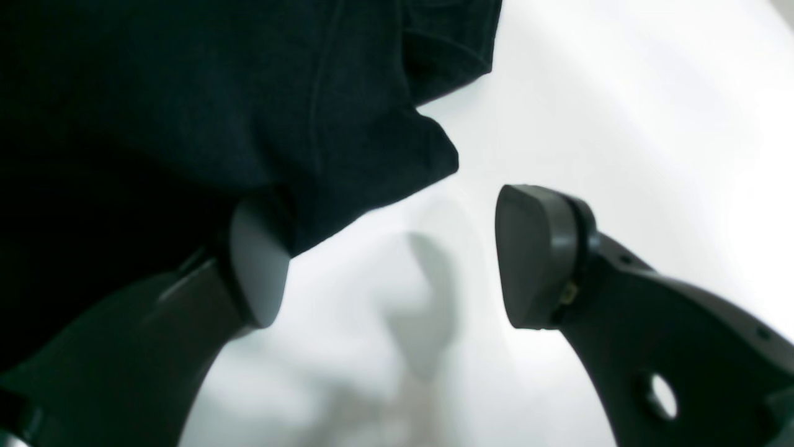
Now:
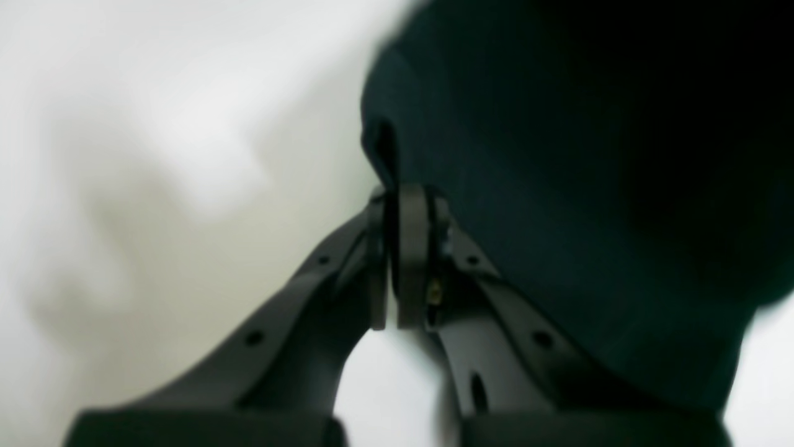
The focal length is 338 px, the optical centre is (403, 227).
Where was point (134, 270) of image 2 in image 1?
out of view
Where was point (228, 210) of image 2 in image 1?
out of view
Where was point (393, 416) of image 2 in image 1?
out of view
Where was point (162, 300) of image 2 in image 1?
out of view
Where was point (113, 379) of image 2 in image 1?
out of view
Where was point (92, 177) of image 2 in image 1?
out of view
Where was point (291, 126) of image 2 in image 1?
out of view
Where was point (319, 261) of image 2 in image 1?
on the gripper
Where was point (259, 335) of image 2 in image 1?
on the gripper
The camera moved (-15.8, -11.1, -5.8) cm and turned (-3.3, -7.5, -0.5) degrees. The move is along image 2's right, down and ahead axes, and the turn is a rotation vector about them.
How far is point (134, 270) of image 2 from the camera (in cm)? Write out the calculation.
Match in image 1: out of view, so can't triangulate
Depth by eye ~ 17.5 cm
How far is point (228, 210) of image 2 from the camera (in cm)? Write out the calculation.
Match in image 1: out of view, so can't triangulate
Depth by eye ~ 19.1 cm
